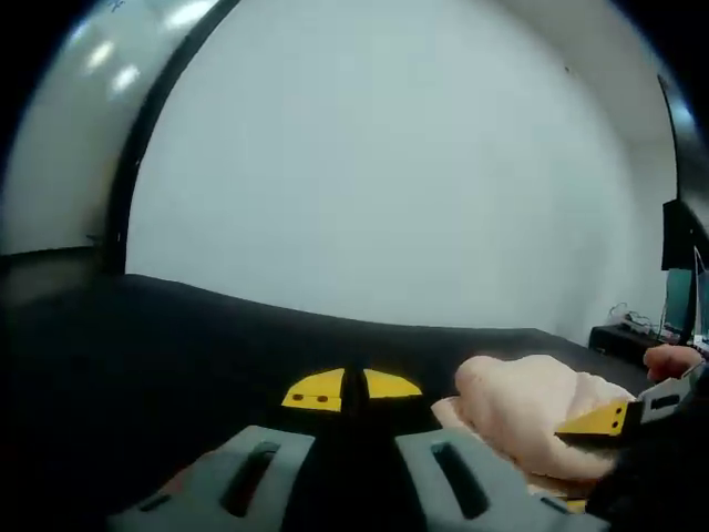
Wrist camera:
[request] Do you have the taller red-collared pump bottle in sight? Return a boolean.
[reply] False
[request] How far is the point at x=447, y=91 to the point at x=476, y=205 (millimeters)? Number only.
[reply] 324
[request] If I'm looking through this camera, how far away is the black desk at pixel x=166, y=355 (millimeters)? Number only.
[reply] 164
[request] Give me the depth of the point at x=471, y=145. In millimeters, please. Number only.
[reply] 491
